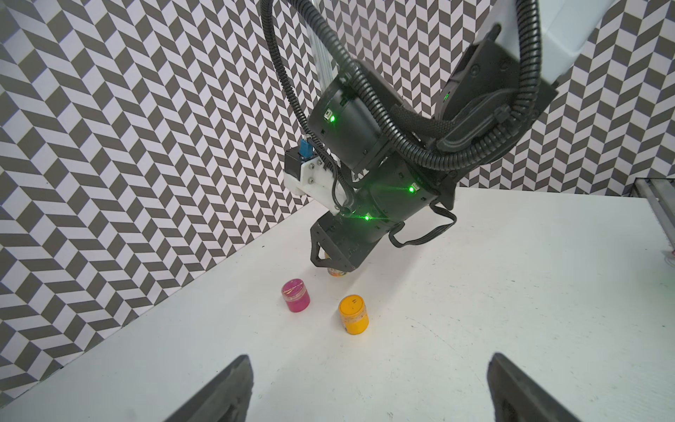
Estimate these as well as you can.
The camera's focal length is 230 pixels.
open gripper how much for the yellow plastic paint jar at column 352, row 311? [cm] Answer in JSON. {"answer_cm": 3.2}
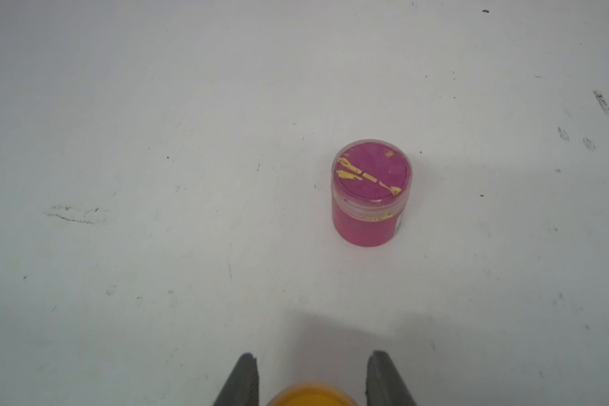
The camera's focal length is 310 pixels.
open gripper how much for the pink paint jar? [cm] Answer in JSON. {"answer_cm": 3.2}
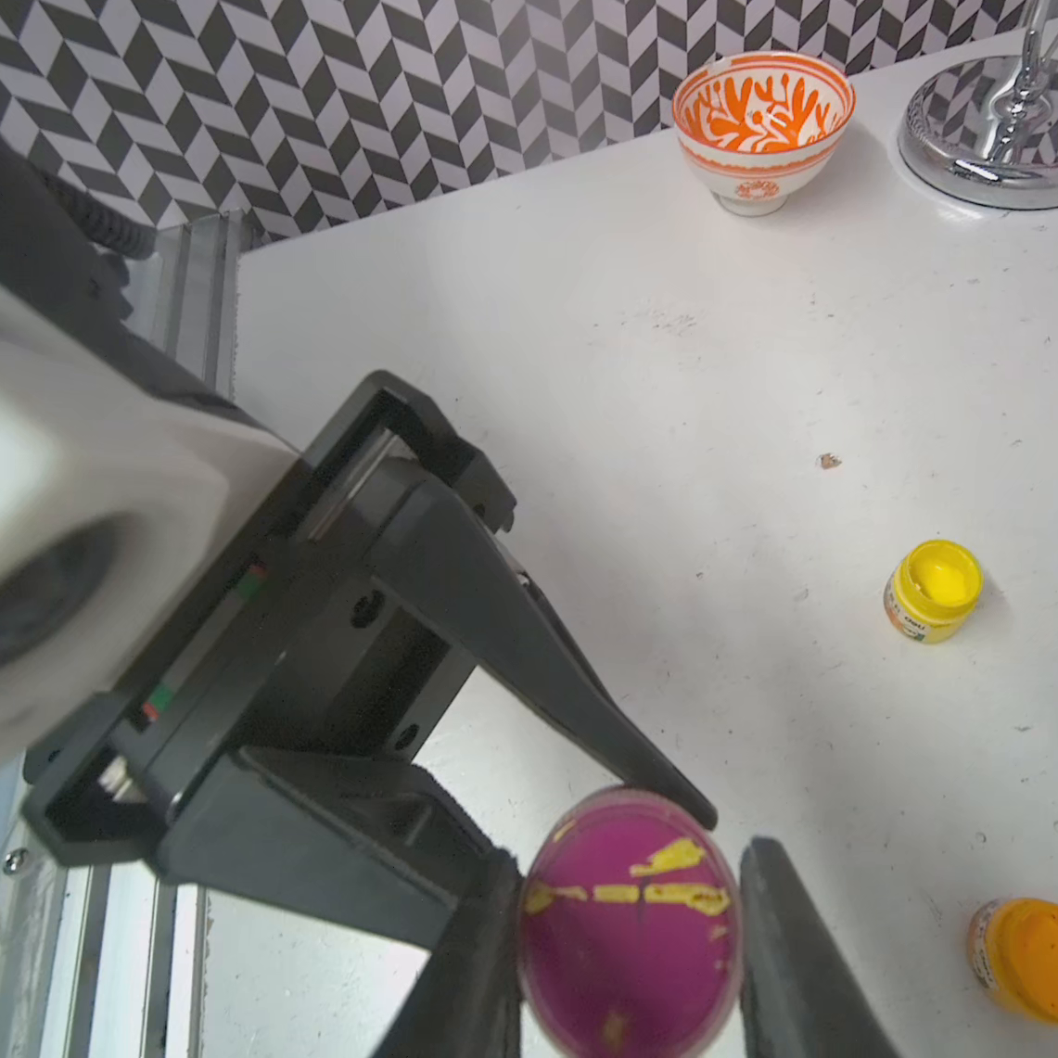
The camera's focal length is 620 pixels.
open gripper how much for the orange-patterned bowl? [cm] Answer in JSON. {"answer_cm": 11.1}
